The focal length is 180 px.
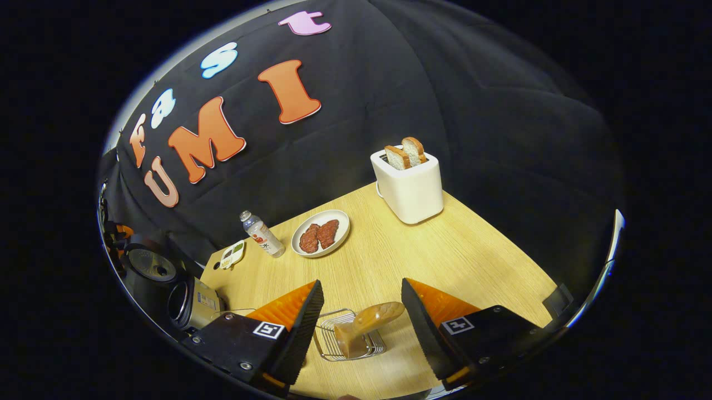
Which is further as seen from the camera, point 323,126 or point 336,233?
point 323,126

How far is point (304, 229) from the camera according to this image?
586 mm

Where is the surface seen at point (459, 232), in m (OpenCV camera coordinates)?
(0.231, 0.073, 0.353)

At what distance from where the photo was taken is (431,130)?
0.660 meters

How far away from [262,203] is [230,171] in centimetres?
21.7

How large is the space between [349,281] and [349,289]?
0.021 m

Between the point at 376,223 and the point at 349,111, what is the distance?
18.40 inches

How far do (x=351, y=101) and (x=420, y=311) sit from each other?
701mm

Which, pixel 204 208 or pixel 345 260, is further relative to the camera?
pixel 204 208

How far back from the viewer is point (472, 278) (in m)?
0.249

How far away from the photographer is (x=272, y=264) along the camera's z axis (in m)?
0.505

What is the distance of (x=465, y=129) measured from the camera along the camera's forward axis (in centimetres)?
54.2

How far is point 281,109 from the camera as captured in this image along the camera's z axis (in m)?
0.529

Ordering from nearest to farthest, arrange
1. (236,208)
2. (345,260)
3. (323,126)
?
1. (345,260)
2. (323,126)
3. (236,208)

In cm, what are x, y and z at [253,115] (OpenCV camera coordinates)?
(-38.9, -38.1, 51.1)

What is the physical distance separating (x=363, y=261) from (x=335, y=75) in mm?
708

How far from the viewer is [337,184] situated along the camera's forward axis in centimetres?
73.1

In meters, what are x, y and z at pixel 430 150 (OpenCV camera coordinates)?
(0.325, -0.270, 0.707)

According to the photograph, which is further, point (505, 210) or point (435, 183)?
point (505, 210)

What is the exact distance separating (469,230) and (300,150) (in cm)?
62.6

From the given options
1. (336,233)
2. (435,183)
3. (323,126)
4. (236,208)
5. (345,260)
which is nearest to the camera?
(435,183)

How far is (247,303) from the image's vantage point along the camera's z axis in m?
0.381

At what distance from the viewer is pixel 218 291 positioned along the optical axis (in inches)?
18.08
